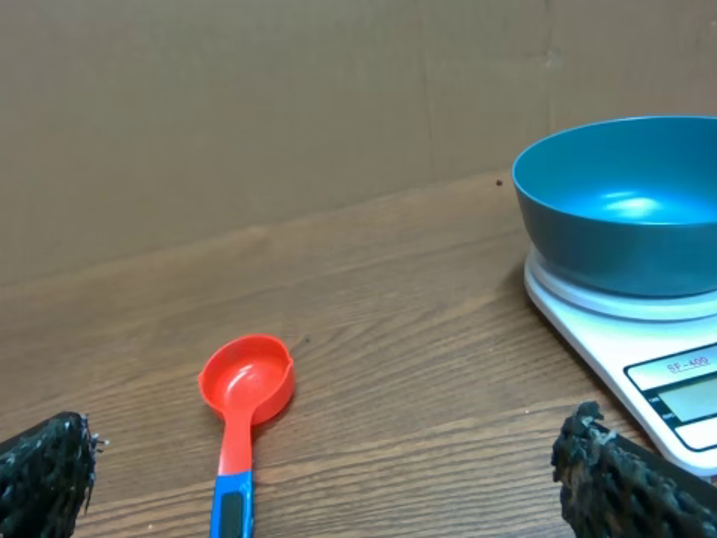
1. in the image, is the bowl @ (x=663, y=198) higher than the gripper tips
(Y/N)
Y
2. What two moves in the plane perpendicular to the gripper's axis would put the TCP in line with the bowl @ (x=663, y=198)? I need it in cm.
right 25.3 and down 4.3
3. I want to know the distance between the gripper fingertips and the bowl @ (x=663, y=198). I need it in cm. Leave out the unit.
38.5
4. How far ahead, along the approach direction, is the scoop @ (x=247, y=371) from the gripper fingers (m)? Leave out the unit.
0.219
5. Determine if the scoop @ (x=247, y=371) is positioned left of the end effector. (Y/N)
Y
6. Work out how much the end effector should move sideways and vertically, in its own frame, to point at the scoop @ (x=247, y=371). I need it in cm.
left 6.2 and down 15.4
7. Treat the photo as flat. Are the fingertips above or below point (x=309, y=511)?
above
